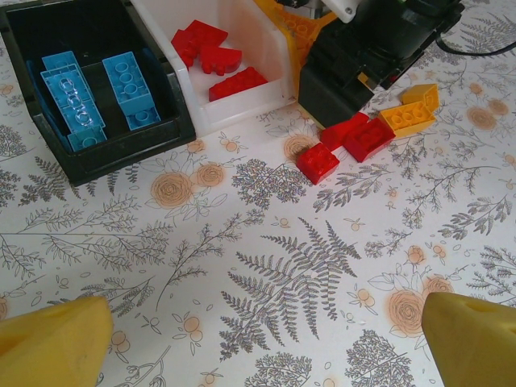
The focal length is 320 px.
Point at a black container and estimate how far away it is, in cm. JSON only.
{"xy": [99, 30], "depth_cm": 34.4}
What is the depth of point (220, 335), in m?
0.259
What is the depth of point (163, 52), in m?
0.292
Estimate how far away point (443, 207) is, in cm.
34.3
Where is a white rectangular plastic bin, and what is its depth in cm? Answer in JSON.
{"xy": [260, 42], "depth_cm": 34.5}
